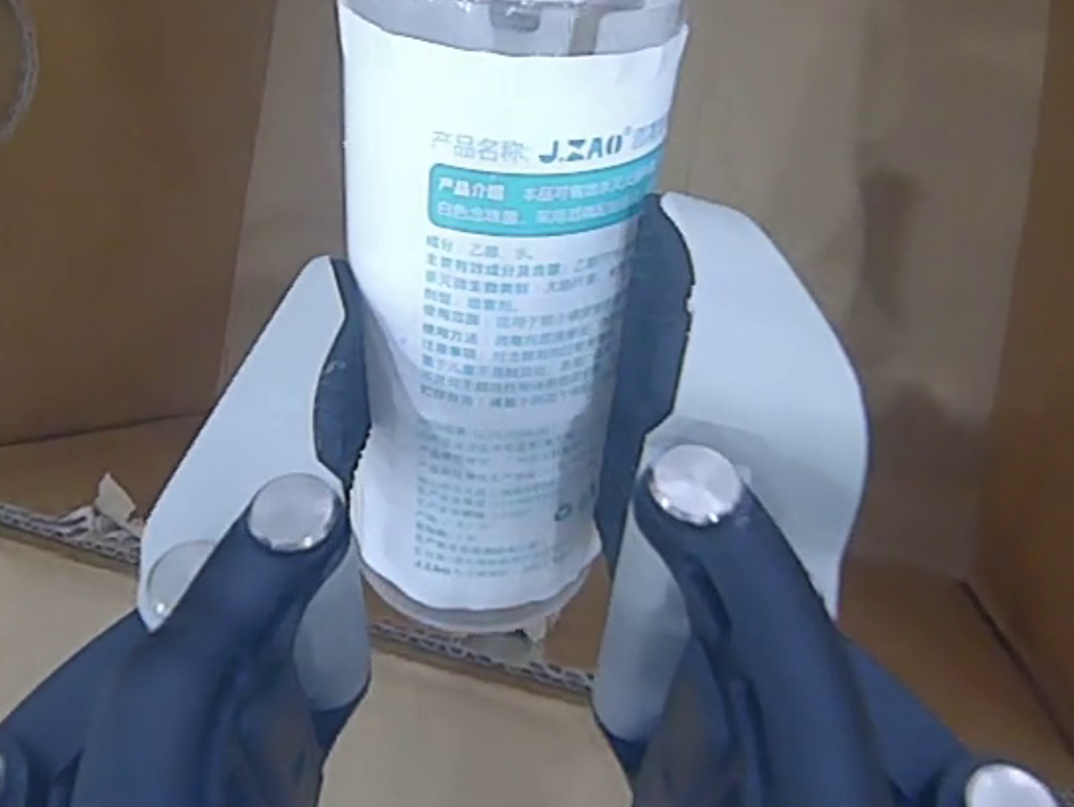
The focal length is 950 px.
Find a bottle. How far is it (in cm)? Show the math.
Position in the image: (516, 24)
Opposite edges: (341, 7), (685, 7)
Apparent size = 685 - 341 = 344 px
Physical size ≈ 3.8 cm
Depth = focal length * physical size / apparent size = 950 * 3.8 / 344 = 10.5 cm
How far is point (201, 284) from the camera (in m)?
0.369
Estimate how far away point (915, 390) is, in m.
0.317
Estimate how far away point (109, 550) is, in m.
0.228
